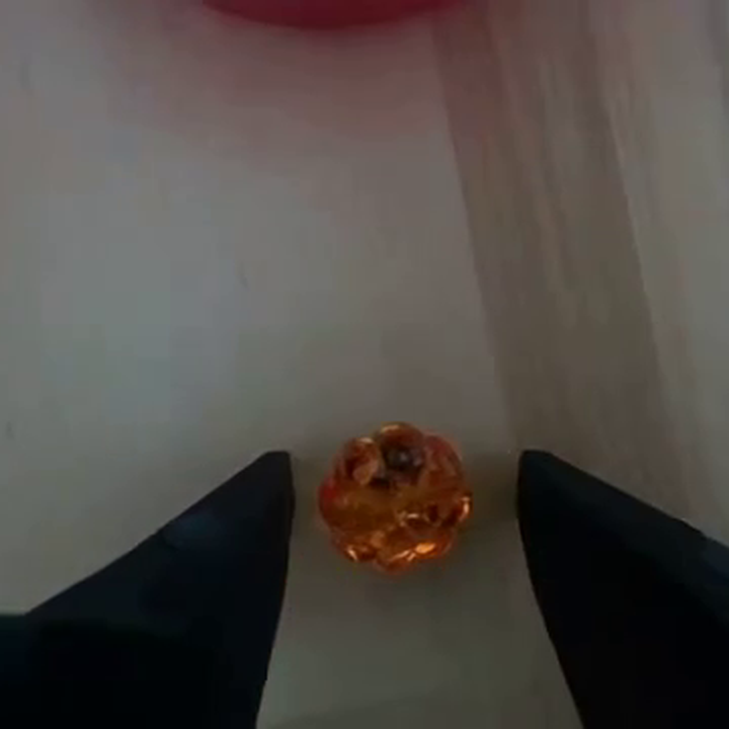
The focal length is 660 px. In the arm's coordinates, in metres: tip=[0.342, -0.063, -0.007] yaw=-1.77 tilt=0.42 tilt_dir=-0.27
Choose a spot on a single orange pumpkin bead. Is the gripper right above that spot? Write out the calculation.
Single orange pumpkin bead: at (391, 497)
Where the gripper would land: (404, 478)
Offset right in the picture ≈ -0.003 m
Offset up in the picture ≈ -0.003 m
Picture right, in the arm's axes = (cos(yaw), sin(yaw)) = (cos(-1.77), sin(-1.77)) = (-0.198, -0.980)
Picture up, in the arm's axes = (-sin(yaw), cos(yaw)) = (0.980, -0.198)
Move = offset right × picture right + offset up × picture up = -0.003 × (-0.198, -0.980) + (-0.003) × (0.980, -0.198) = (-0.002, 0.004) m
New position = tip + move = (0.342, -0.063) + (-0.002, 0.004) = (0.340, -0.059) m
Length of the move = √((-0.002)² + 0.004²) = 0.004 m
Lined up (within 0.02 m)? 0.004 < 0.02, so yes
